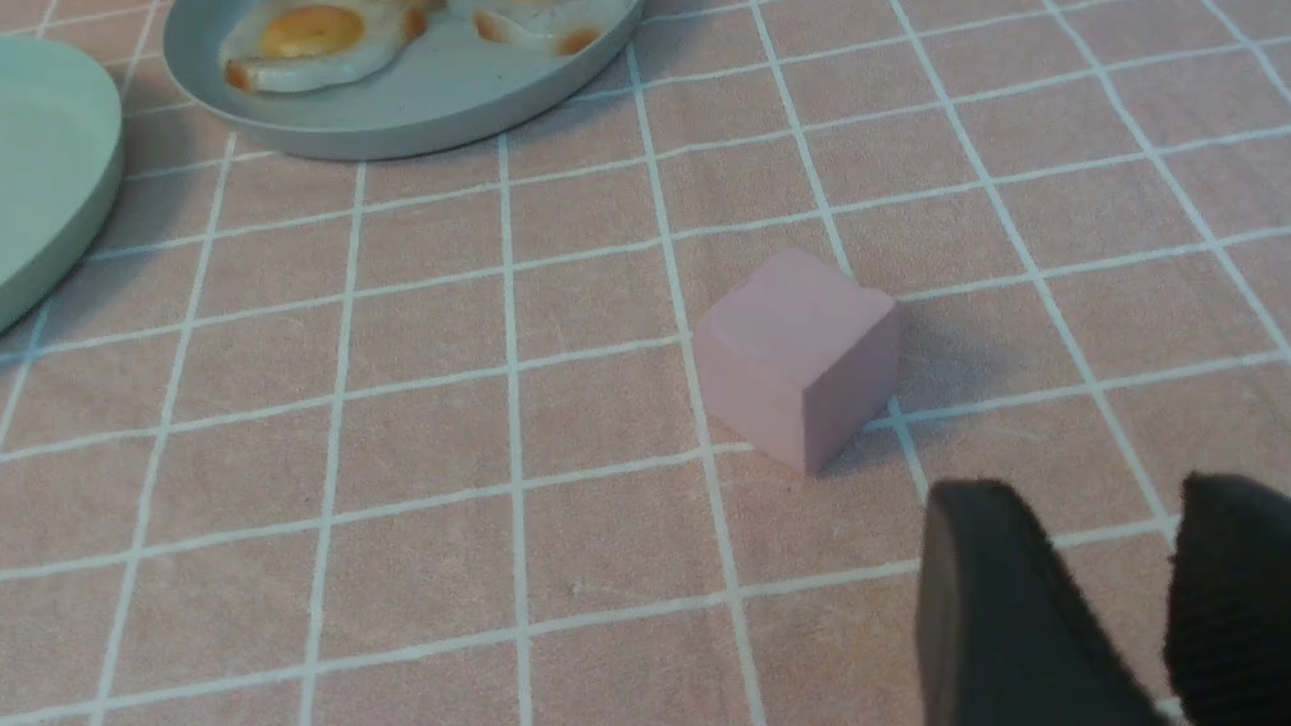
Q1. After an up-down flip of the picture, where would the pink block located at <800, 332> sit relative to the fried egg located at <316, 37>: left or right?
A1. Right

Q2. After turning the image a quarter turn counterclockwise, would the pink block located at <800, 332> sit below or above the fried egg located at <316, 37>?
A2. Above

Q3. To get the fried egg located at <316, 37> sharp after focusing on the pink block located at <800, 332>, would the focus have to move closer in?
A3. No

